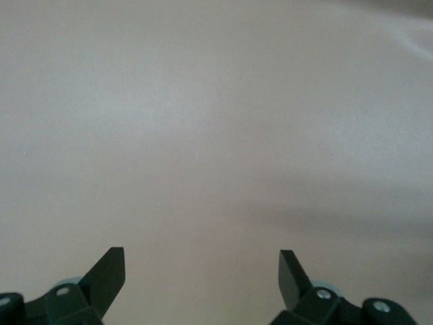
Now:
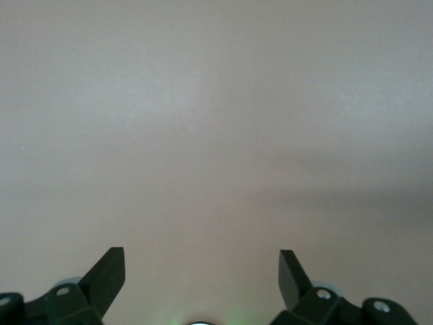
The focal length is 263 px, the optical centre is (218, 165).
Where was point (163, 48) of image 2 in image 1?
[176, 73]
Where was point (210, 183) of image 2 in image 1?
[209, 207]
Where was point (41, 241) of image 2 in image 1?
[32, 250]
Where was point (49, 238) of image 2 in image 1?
[41, 248]
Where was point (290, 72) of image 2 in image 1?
[295, 108]
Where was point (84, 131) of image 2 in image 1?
[90, 145]
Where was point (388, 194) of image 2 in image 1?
[379, 232]
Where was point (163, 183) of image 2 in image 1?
[163, 203]
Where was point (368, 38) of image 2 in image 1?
[369, 84]
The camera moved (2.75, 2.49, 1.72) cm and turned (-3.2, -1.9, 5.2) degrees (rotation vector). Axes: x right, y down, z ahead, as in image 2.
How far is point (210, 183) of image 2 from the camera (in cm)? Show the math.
Match in image 1: (209, 207)
Lens distortion: small
Corrected for the turn = (209, 207) rotated by (3.2, 1.9, -5.2) degrees = (221, 192)
Parallax in x = 221 - 210 = 11 px
Pixels from centre = 221 - 218 = 3 px
Depth = (focal length × move right - pixels from centre × move ahead) / parallax = (263 × 2.75 - 3 × 1.72) / 11 = (723.25 - 5.16) / 11 = 718.09 / 11 = 65.3 cm
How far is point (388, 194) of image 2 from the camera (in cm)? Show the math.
Match in image 1: (379, 232)
Lens distortion: small
Corrected for the turn = (379, 232) rotated by (3.2, 1.9, -5.2) degrees = (394, 203)
Parallax in y = 203 - 194 = 9 px, too small to triangulate
Depth ≈ 62.8 cm
